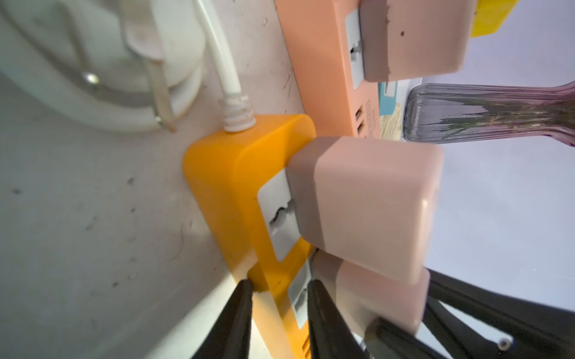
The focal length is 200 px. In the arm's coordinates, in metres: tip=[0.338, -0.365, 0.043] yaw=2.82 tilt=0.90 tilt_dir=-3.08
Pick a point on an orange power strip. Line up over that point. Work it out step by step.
Orange power strip: at (223, 174)
Where the gripper would land: (283, 290)
Offset right in the image ≈ -0.029 m
Offset up in the image ≈ 0.057 m
Image right, in the arm's axes = (cos(yaw), sin(yaw)) = (cos(2.82), sin(2.82)) = (-0.949, 0.316)
Image up, in the arm's axes = (-sin(yaw), cos(yaw)) = (-0.316, -0.949)
Move = offset right × image right + offset up × image up = -0.029 × (-0.949, 0.316) + 0.057 × (-0.316, -0.949) = (0.010, -0.063) m
New position = tip + move = (0.338, -0.365) + (0.010, -0.063) = (0.348, -0.428) m
Distance to move = √(0.010² + (-0.063)²) = 0.064 m
Lined up before the move (within 0.02 m)? 0.064 ≥ 0.02, so no
